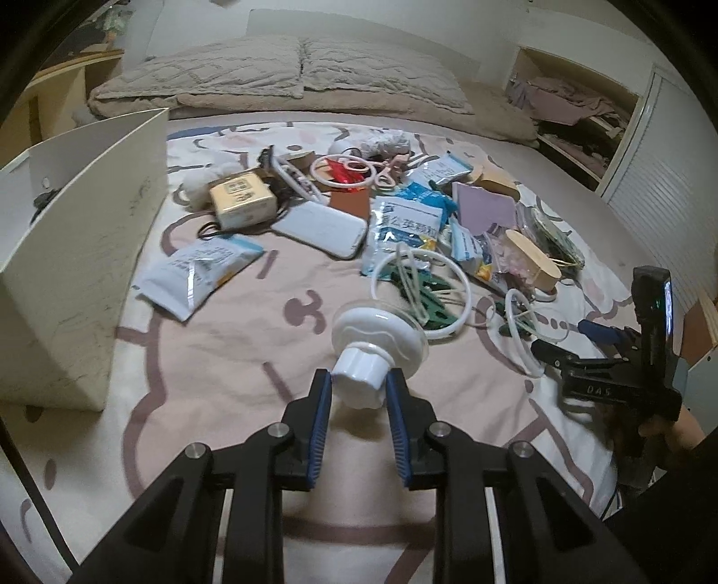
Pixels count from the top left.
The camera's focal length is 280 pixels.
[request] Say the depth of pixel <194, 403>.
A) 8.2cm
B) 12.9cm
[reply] B) 12.9cm
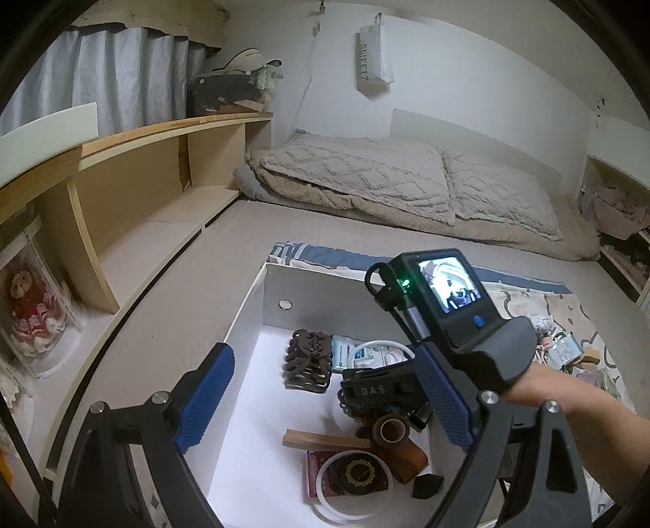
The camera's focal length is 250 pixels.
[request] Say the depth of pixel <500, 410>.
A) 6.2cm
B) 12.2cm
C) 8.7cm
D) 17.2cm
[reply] A) 6.2cm
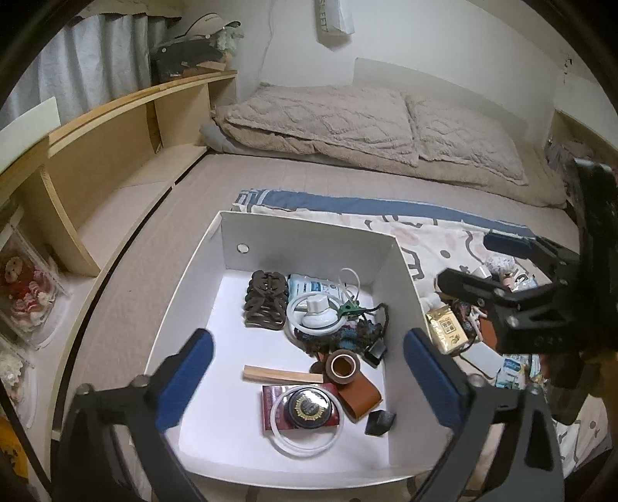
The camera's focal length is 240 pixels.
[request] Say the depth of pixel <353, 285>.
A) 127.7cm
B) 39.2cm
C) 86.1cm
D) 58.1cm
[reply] B) 39.2cm
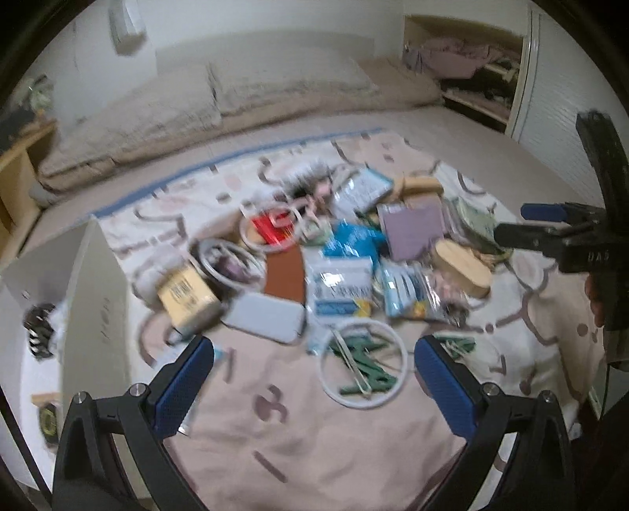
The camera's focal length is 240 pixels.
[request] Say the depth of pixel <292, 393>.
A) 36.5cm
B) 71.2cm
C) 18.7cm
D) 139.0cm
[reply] C) 18.7cm
